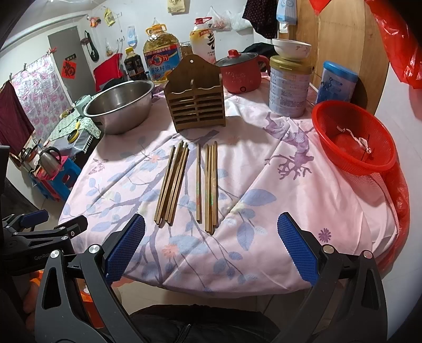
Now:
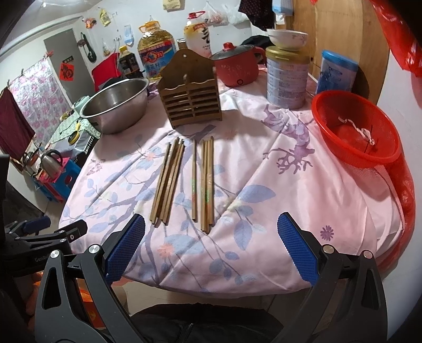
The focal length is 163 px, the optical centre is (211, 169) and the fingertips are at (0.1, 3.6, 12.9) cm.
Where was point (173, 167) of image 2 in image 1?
[177, 170]
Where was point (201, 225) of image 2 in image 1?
[205, 226]
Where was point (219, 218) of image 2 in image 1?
[223, 219]
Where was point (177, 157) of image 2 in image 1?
[182, 160]
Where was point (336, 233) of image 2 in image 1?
[334, 235]
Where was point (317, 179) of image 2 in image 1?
[315, 184]
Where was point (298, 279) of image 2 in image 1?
[298, 279]
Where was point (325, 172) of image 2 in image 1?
[323, 178]
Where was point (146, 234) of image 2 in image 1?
[149, 234]
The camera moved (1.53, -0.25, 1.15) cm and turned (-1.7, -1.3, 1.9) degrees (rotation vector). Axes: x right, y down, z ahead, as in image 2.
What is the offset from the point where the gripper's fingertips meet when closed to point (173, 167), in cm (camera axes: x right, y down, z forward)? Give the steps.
Same point in image 1: (177, 170)
Lens distortion: small
Without the rotation = (177, 170) rotated by (1.7, 1.3, -1.9) degrees = (181, 166)
Shift in x = 181 − 173 = 8 px, too small to triangulate
Estimated depth ≈ 33.9 cm
Right of the camera ≈ -8.1 cm
Down from the camera ≈ -0.4 cm
From the fingertips = (right, down, depth) − fingertips = (-8.1, -0.4, 33.9) − (0.1, 3.6, 12.9) = (-8.2, -4.0, 21.0) cm
Between the fingers? no
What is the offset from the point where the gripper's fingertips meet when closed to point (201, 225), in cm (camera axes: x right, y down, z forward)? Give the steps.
Same point in image 1: (205, 226)
Lens distortion: small
Without the rotation = (205, 226) rotated by (1.7, 1.3, -1.9) degrees = (211, 221)
Shift in x = 211 − 201 = 10 px
Pixels from centre = 211 − 211 = 0 px
Depth = (focal length × move right − pixels from centre × move ahead) ÷ shift = (163 × 1.53 − 0 × 1.15) ÷ 10 = (249.39 − 0) ÷ 10 = 249.39 ÷ 10 = 24.9 cm
Right of the camera ≈ -1.6 cm
Down from the camera ≈ 8.9 cm
From the fingertips = (right, down, depth) − fingertips = (-1.6, 8.9, 24.9) − (0.1, 3.6, 12.9) = (-1.7, 5.3, 12.0) cm
Between the fingers? no
